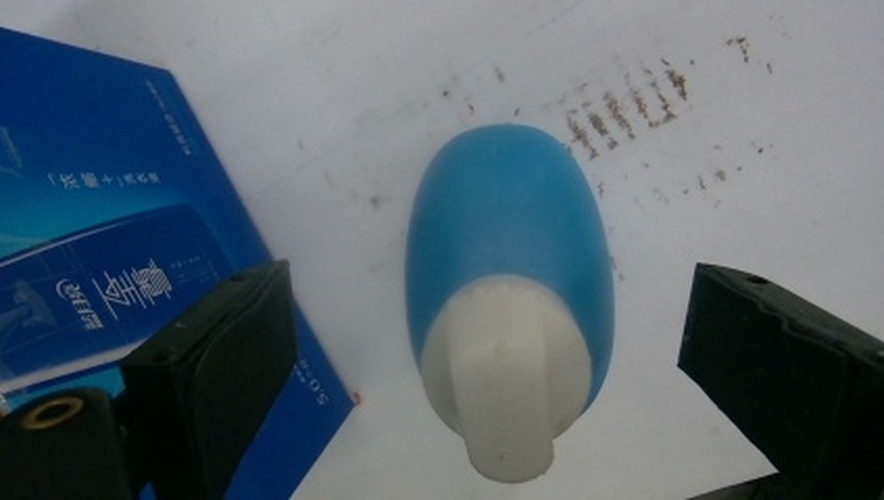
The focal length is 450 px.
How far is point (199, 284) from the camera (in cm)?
22.7
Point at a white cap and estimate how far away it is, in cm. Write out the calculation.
Location: (505, 361)
Endpoints: (457, 294), (554, 437)
Apparent span = √((554 - 457)² + (437 - 294)²) = 173 px
Actual span ≈ 3.2 cm
Depth = focal length · actual span / apparent span = 450 · 3.2 / 173 = 8.3 cm
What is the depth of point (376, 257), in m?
0.29
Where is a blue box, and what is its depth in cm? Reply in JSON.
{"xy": [128, 228], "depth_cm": 20.3}
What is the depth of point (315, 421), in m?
0.27
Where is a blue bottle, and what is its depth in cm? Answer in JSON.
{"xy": [507, 263], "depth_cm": 9.7}
